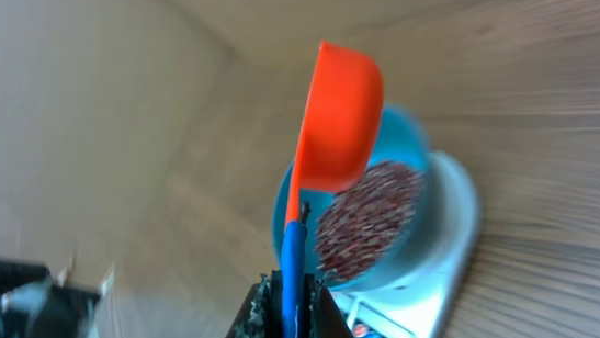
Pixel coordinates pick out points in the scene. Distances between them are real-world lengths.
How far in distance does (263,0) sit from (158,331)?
25.42 inches

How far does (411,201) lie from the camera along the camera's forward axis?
31.1 centimetres

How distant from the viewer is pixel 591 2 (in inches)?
12.84

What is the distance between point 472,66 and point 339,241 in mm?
246

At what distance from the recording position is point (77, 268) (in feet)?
3.19

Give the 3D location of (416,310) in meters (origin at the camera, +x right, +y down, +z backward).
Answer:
(0.096, 0.116, -0.290)

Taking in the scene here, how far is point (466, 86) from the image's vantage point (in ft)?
1.27

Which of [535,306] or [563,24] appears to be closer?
[535,306]

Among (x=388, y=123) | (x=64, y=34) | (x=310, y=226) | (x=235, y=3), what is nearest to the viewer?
(x=388, y=123)

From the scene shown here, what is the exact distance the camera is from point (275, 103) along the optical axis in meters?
0.70

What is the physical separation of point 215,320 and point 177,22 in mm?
740

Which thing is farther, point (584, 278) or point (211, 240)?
point (211, 240)

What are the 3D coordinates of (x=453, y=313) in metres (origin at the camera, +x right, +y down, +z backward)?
(0.127, 0.119, -0.291)

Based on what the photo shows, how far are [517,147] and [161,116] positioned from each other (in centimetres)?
88.3

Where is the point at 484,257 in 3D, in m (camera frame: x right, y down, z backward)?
(0.154, 0.074, -0.293)

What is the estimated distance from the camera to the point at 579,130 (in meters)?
0.28

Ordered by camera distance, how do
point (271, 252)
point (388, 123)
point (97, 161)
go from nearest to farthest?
point (388, 123) < point (271, 252) < point (97, 161)

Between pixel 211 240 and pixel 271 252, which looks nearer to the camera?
pixel 271 252

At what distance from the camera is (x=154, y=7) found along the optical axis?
2.880ft

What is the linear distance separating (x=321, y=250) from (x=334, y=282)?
42 mm

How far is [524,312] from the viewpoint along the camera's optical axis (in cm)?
25.5

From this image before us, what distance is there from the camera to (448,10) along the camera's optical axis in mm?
463

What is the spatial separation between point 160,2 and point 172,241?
1.916 ft
